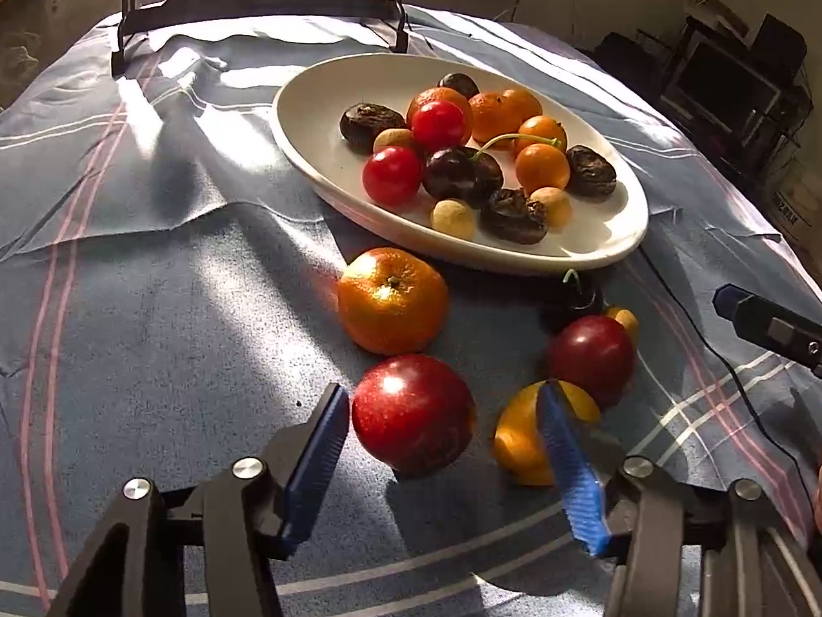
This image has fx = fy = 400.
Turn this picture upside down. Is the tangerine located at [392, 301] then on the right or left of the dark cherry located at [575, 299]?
Right.

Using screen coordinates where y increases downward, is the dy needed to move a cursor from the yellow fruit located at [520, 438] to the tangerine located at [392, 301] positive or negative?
Negative.

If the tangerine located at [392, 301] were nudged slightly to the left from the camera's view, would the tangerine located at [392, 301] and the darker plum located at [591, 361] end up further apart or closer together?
Further apart.

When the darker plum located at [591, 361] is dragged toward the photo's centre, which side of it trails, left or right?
Right.

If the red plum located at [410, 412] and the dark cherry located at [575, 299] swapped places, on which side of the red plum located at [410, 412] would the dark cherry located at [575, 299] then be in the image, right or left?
Left.

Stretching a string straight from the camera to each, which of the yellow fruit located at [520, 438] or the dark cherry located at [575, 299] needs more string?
The dark cherry.

